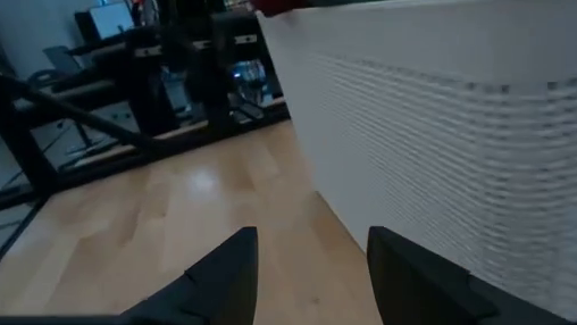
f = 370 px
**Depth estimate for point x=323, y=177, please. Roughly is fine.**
392 millimeters.

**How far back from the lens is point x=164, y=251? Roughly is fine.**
428 millimeters.

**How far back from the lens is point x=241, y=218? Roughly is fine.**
453 millimeters.

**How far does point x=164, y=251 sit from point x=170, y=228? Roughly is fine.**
48 millimeters.

